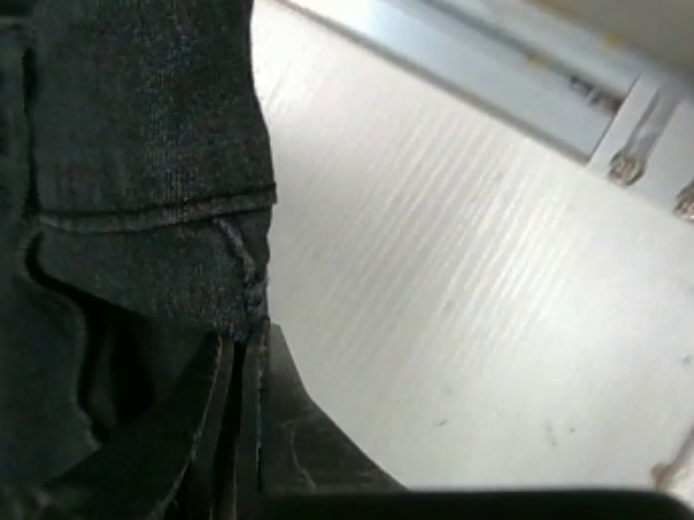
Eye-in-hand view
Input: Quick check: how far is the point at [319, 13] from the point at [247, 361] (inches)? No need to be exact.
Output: The point at [319, 13] and the point at [247, 361] are 9 inches apart.
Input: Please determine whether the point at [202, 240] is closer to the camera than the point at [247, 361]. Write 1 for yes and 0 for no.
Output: 0
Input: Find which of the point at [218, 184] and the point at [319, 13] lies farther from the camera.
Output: Comparing the point at [319, 13] and the point at [218, 184], the more distant object is the point at [319, 13].
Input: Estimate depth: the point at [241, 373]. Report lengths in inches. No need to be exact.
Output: The distance between the lens and the point at [241, 373] is 5 inches.
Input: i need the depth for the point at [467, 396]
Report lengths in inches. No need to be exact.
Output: Looking through the camera, the point at [467, 396] is about 13 inches away.
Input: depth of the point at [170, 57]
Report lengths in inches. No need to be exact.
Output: From the lens, the point at [170, 57] is about 6 inches away.
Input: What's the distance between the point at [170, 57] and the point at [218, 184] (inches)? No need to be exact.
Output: From the point at [170, 57] to the point at [218, 184] it is 1 inch.
